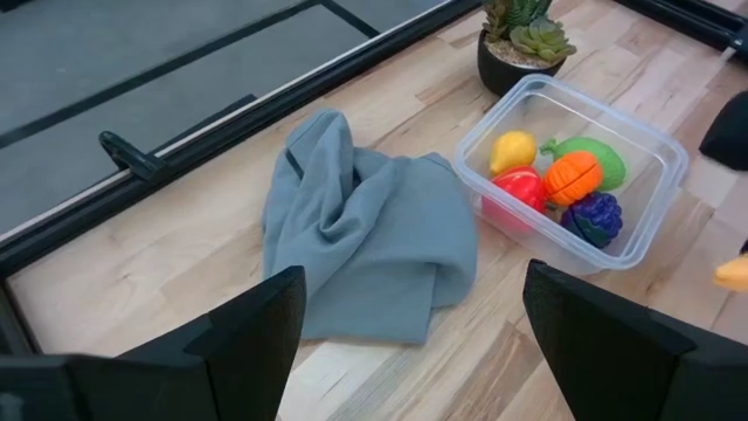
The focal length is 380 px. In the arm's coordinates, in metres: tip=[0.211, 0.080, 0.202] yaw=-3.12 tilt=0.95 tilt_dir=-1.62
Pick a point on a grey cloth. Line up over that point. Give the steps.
Grey cloth: at (364, 228)
Spot straight below the gripper: (362, 397)
Offset right in the picture ~ -0.006 m
Offset up in the picture ~ 0.104 m
Picture right, in the arm's axes = (cos(yaw), sin(yaw)) = (cos(-3.12), sin(-3.12)) = (-1.000, -0.022)
Picture up, in the arm's axes = (-sin(yaw), cos(yaw)) = (0.022, -1.000)
Move = offset right * picture right + offset up * picture up = -0.006 * (-1.000, -0.022) + 0.104 * (0.022, -1.000) = (0.008, -0.104) m
Goal = tip + move = (0.211, 0.080) + (0.008, -0.104) = (0.219, -0.024) m
Length of the move = sqrt(0.008**2 + (-0.104)**2) = 0.104 m
Lined up before moving (within 0.02 m)? 0.104 >= 0.02, so no
